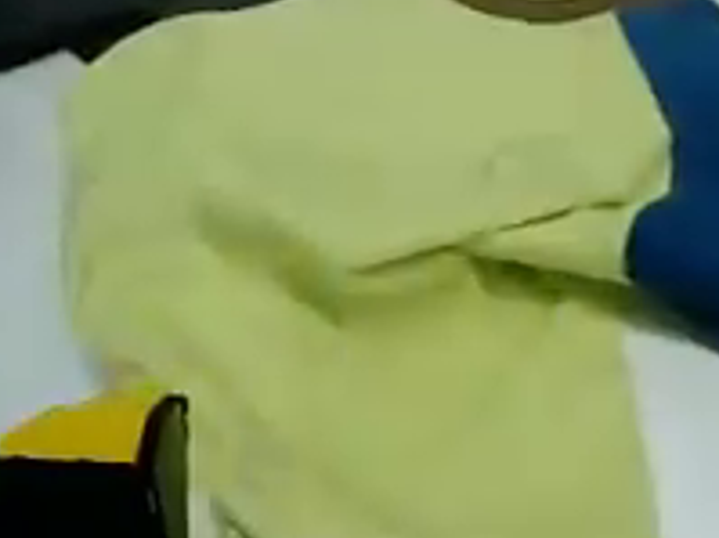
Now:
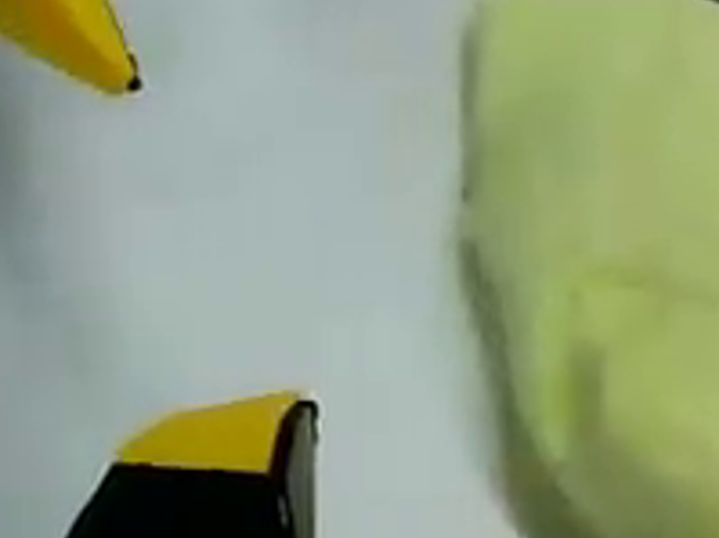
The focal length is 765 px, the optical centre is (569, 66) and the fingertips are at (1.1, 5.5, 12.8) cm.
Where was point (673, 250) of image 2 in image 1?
[193, 229]
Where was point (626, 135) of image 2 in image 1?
[137, 147]
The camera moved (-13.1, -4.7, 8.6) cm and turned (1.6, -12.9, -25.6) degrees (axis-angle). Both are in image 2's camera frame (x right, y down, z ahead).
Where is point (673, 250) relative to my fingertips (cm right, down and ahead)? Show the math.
Same point in image 1: (193, 229)
Lens distortion: too large to triangulate
Estimated depth ≈ 18.4 cm
Right of the camera ≈ 2.6 cm
Down from the camera ≈ 4.6 cm
Offset = (right, down, depth) - fingertips = (2.6, 4.6, 18.4) - (1.1, 5.5, 12.8) = (1.5, -0.9, 5.6) cm
Between the fingers? no
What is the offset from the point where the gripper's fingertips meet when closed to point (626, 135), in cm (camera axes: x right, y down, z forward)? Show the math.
Same point in image 1: (137, 147)
Lens distortion: too large to triangulate
Estimated depth ≈ 22.8 cm
Right of the camera = (x - centre x) * depth / focal length = (626 - 569) * 22.8 / 765 = 1.7 cm
Down from the camera = (y - centre y) * depth / focal length = (135 - 66) * 22.8 / 765 = 2.1 cm
Offset = (right, down, depth) - fingertips = (1.7, 2.1, 22.8) - (1.1, 5.5, 12.8) = (0.6, -3.4, 10.0) cm
Between the fingers? no
